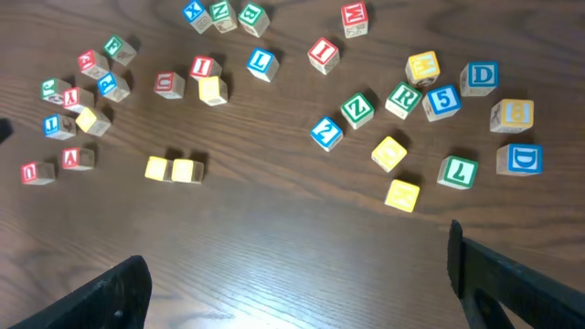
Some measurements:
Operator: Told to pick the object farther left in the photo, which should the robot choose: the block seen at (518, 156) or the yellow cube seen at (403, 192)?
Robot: the yellow cube
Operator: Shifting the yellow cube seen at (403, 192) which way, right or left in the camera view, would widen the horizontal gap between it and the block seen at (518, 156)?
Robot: left
